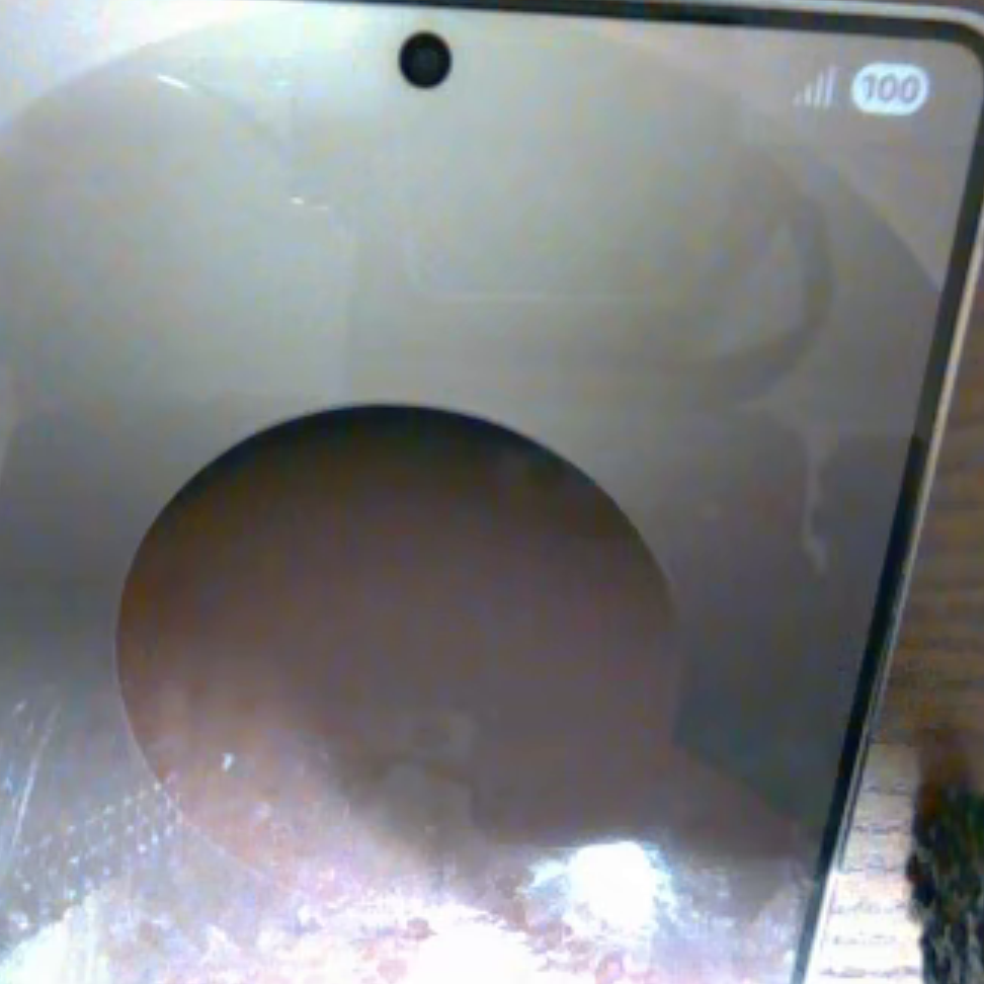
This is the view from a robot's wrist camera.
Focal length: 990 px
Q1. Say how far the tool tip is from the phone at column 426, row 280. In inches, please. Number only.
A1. 2.1

